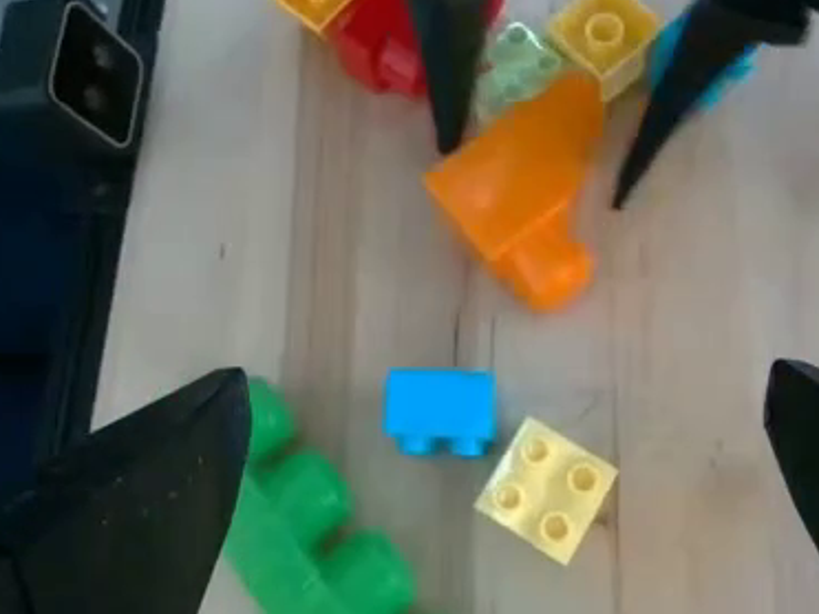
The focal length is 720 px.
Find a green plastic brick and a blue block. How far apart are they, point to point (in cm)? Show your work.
Green plastic brick: at (332, 586), depth ~ 20.5 cm
Blue block: at (440, 400), depth ~ 21.2 cm
Gap across the image ~ 6.0 cm
Depth gap = 21.2 - 20.5 = 0.7 cm
Distance = sqrt(gap across the image**2 + depth gap**2) = sqrt(6.0**2 + 0.7**2) = 6.0 cm
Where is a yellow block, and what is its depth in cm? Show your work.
Pixel: (546, 487)
Edge pixels: (499, 462), (592, 517)
Span in pixels = sqrt((592 - 499)**2 + (517 - 462)**2) = 108 px
True span ~ 3.1 cm
Depth = focal length * true span / span in pixels = 720 * 3.1 / 108 = 20.7 cm
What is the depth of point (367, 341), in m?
0.254
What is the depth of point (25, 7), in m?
0.252
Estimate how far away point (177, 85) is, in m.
0.299
